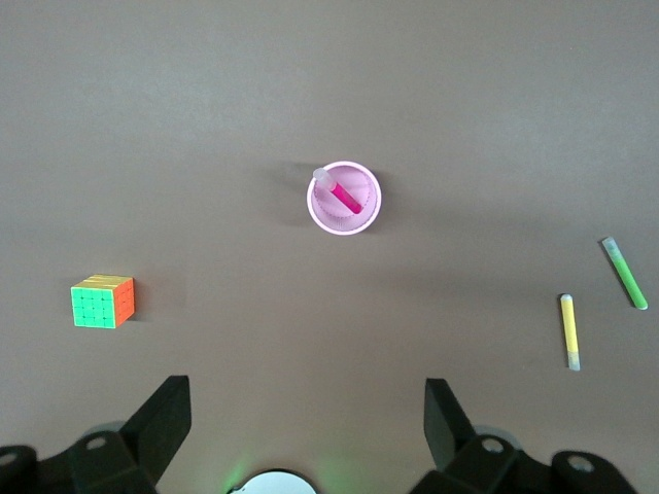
<question>Is the gripper going to be short of the pink marker even after moving 800 mm in the direction it points?</question>
<answer>no</answer>
<question>In the gripper's camera frame: up or down to point at the pink marker? Answer in a sentence.</question>
<answer>In the camera picture, the vertical way to aim at the pink marker is up.</answer>
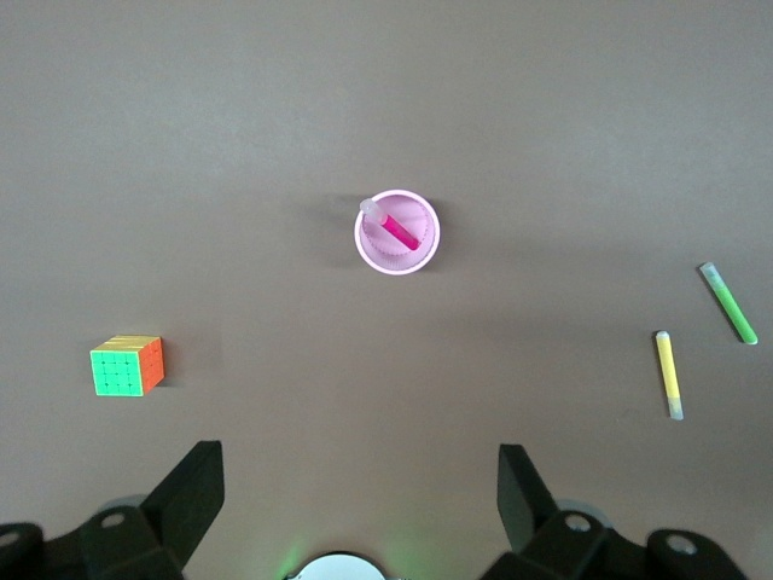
<question>Is the gripper going to be short of the pink marker even after moving 700 mm in the direction it points?</question>
<answer>no</answer>
<question>In the gripper's camera frame: up or down to point at the pink marker? Answer in a sentence.</question>
<answer>In the camera picture, the vertical way to aim at the pink marker is up.</answer>
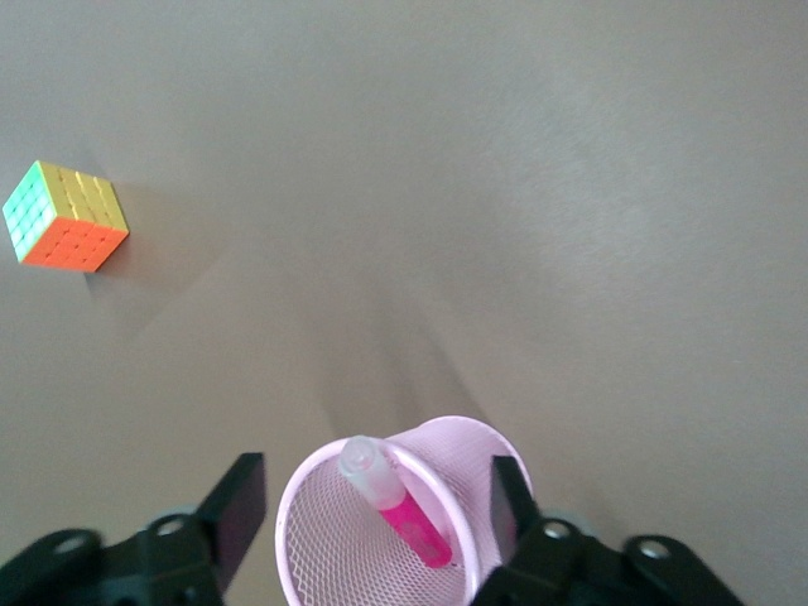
<question>Is the gripper going to be short of the coloured puzzle cube even after moving 300 mm in the direction it points?</question>
<answer>no</answer>
<question>In the gripper's camera frame: up or down to point at the coloured puzzle cube? Answer in a sentence.</question>
<answer>In the camera picture, the vertical way to aim at the coloured puzzle cube is up.</answer>
